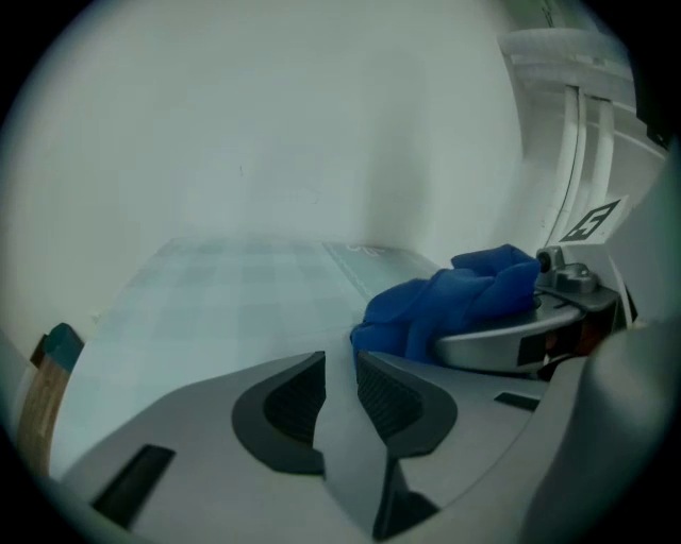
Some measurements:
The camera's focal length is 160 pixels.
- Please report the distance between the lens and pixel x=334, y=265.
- approx. 345 mm
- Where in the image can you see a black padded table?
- This image doesn't seem to have a black padded table in it.
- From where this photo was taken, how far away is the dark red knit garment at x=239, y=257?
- This image doesn't seem to have a dark red knit garment in it.
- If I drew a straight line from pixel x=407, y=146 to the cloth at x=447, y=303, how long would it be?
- approx. 479 mm
